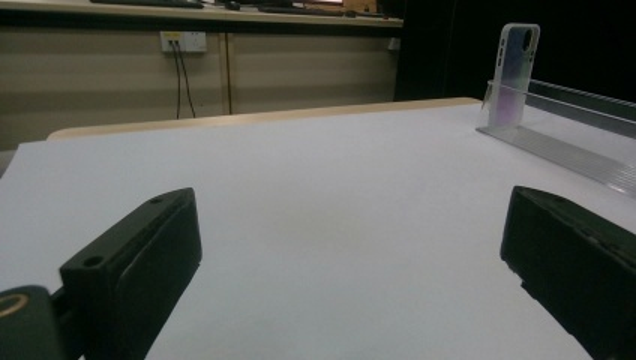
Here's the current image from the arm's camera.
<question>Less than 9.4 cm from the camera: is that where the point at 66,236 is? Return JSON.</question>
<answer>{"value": false}</answer>
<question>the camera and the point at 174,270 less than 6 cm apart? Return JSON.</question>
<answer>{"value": false}</answer>
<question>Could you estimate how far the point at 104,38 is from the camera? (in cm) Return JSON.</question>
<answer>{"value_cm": 118.1}</answer>
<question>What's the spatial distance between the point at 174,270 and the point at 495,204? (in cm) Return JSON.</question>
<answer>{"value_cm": 31.1}</answer>
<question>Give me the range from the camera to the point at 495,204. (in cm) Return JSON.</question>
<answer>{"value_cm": 31.2}</answer>
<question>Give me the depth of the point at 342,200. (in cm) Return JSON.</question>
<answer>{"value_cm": 29.9}</answer>
